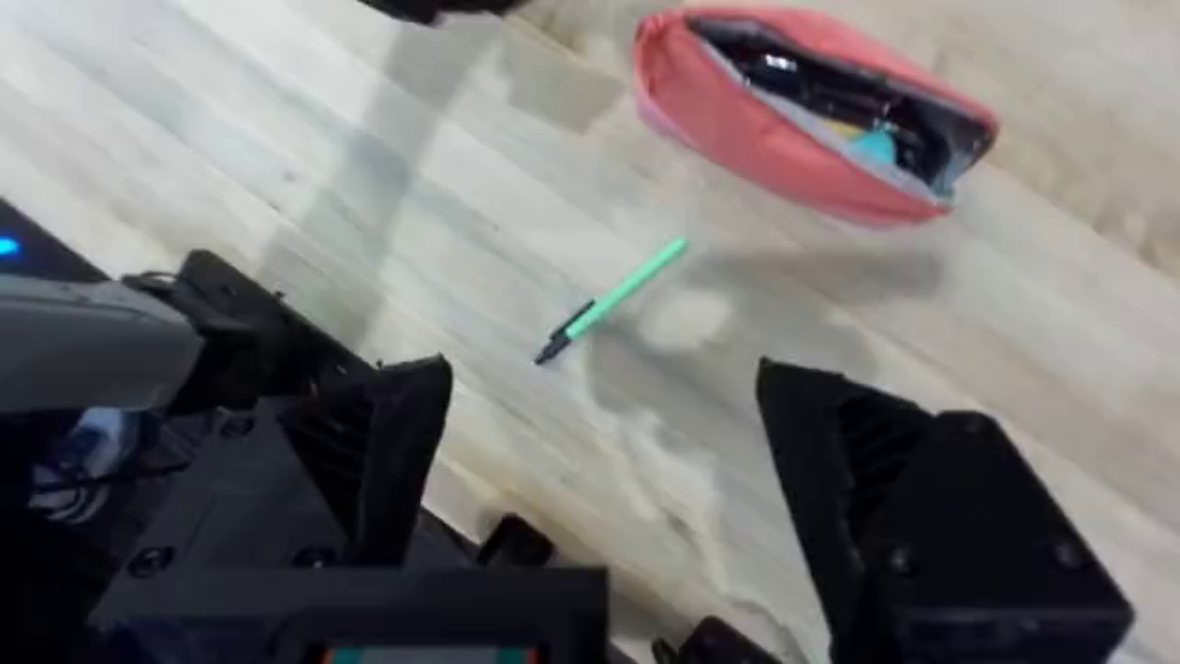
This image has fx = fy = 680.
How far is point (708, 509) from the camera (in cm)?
51.0
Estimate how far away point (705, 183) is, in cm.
48.9
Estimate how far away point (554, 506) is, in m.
0.529
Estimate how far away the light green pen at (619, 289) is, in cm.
50.9
